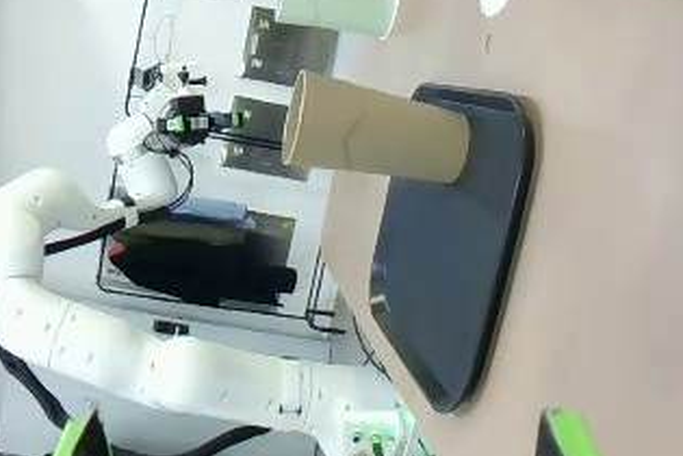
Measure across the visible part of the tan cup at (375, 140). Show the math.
Physical size ≈ 7.0 cm
Edges: (372, 172), (381, 92)
Size in pixels = sqrt((381 - 372)^2 + (172 - 92)^2) = 81 px
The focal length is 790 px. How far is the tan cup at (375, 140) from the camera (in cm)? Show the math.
Distance = focal length * physical size / size in pixels = 790 * 7.0 / 81 = 68.3 cm
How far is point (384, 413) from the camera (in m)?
1.117
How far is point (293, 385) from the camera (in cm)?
112.5
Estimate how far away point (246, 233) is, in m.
4.355
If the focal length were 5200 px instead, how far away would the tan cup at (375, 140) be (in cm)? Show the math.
Distance = focal length * physical size / size in pixels = 5200 * 7.0 / 81 = 449.4 cm
